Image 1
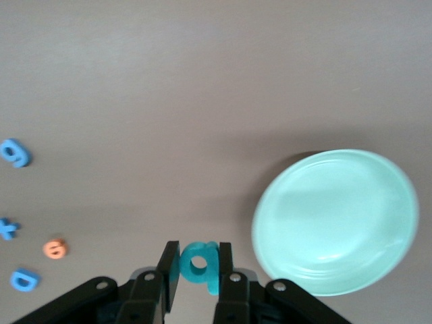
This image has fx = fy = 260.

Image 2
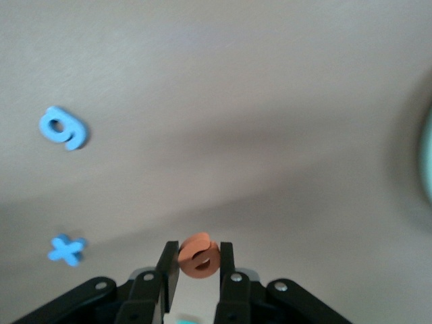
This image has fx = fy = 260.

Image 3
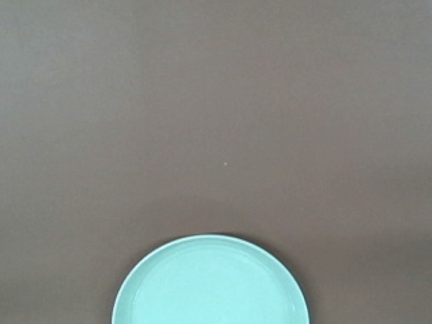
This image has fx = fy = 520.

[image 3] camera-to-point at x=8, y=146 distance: 20.9in
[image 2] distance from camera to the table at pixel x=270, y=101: 8.7in
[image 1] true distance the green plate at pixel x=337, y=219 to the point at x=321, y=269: 3.0in
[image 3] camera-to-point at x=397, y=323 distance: 21.0in
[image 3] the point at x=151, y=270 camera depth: 21.0in
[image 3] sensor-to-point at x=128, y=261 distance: 21.3in
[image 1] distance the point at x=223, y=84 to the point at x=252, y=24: 2.7in
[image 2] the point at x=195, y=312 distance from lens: 10.3in
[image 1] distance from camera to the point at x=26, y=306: 14.8in
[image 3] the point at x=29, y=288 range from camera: 21.8in
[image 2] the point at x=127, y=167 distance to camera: 8.7in
